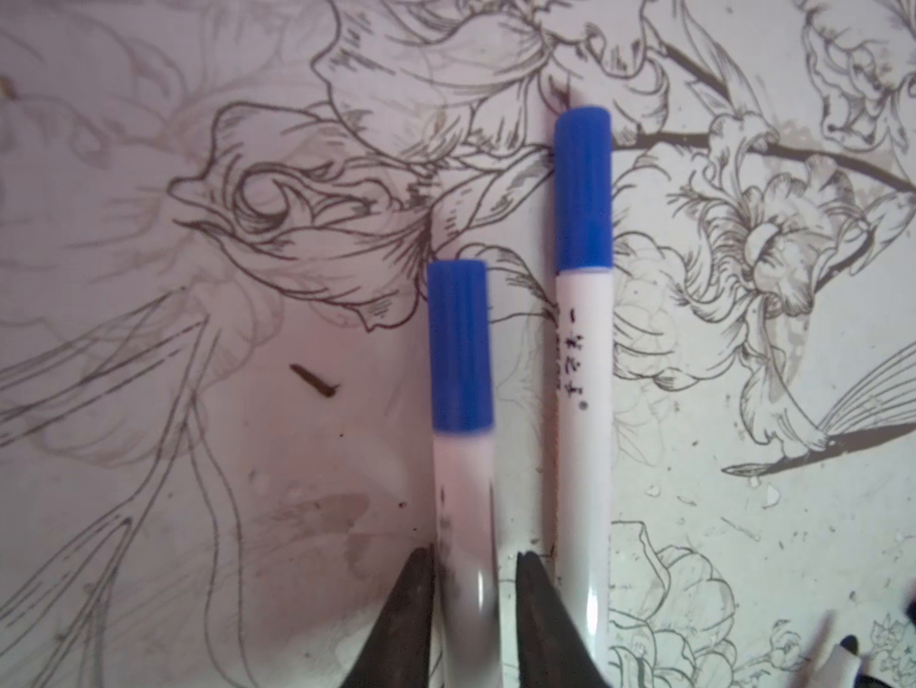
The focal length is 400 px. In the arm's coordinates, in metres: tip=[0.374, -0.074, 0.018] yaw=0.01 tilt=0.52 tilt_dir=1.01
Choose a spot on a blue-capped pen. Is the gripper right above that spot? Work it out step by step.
Blue-capped pen: at (461, 480)
Going straight down, the gripper lands at: (470, 577)
Offset right in the picture: about -0.004 m
Offset up in the picture: about 0.024 m
Picture right, in the arm's axes = (cos(yaw), sin(yaw)) = (cos(0.01), sin(0.01)) = (1.000, 0.010)
Picture up, in the arm's axes = (-sin(yaw), cos(yaw)) = (-0.010, 1.000)
Move = offset right * picture right + offset up * picture up = -0.004 * (1.000, 0.010) + 0.024 * (-0.010, 1.000) = (-0.004, 0.024) m
New position = tip + move = (0.374, -0.074) + (-0.004, 0.024) = (0.370, -0.050) m
Distance to move = sqrt((-0.004)^2 + 0.024^2) = 0.024 m
Lined up (within 0.02 m)? 0.024 >= 0.02, so no
